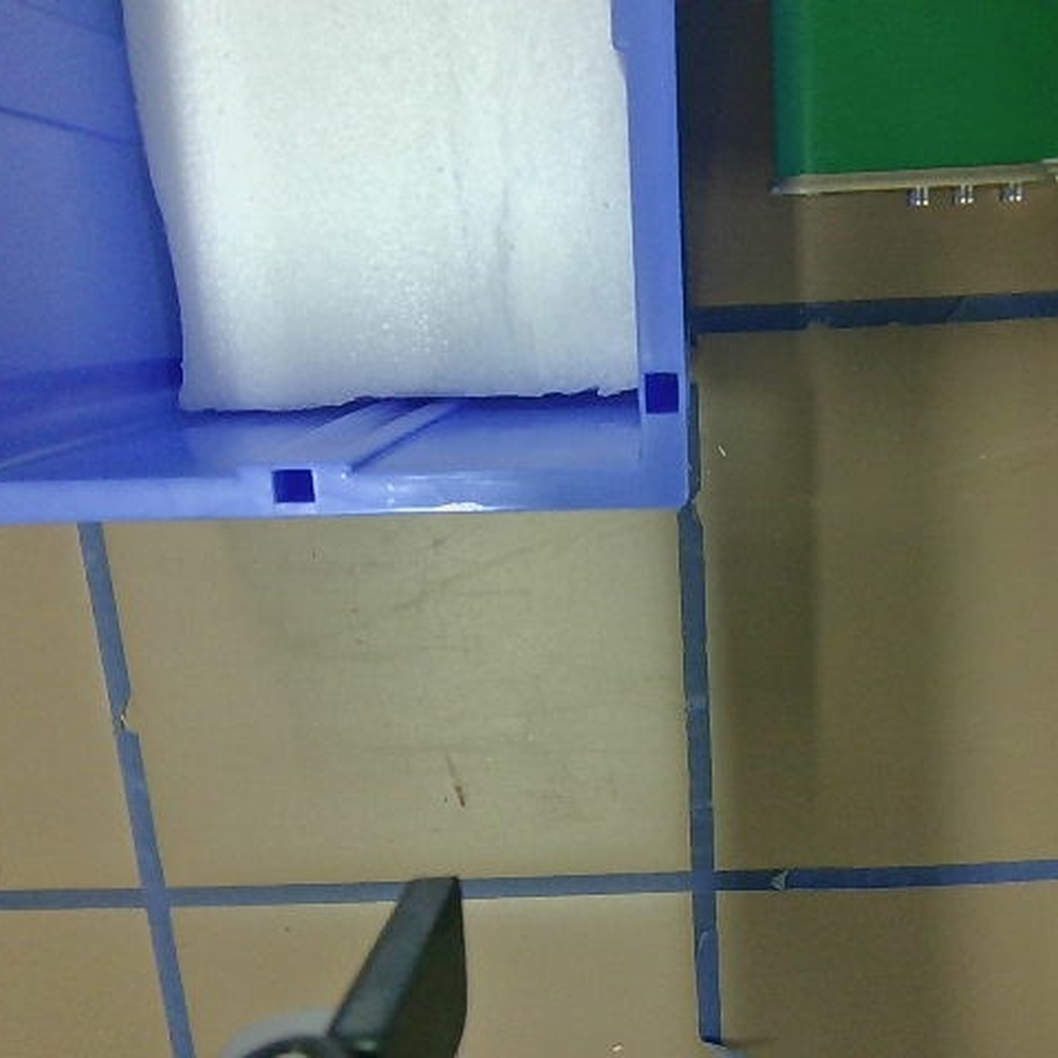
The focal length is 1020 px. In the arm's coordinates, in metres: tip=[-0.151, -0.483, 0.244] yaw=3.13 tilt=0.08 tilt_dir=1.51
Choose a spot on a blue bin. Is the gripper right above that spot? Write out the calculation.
Blue bin: pixel (82, 435)
Where the gripper would land: (720, 554)
Offset right in the picture ≈ -0.198 m
Offset up in the picture ≈ 0.061 m
Picture right, in the arm's axes = (cos(yaw), sin(yaw)) = (cos(3.13), sin(3.13)) = (-1.000, 0.012)
Picture up, in the arm's axes = (-sin(yaw), cos(yaw)) = (-0.012, -1.000)
Move = offset right × picture right + offset up × picture up = -0.198 × (-1.000, 0.012) + 0.061 × (-0.012, -1.000) = (0.197, -0.063) m
New position = tip + move = (-0.151, -0.483) + (0.197, -0.063) = (0.046, -0.546) m
Length of the move = √(0.197² + (-0.063)²) = 0.207 m
Lined up (within 0.02 m)? 0.207 ≥ 0.02, so no
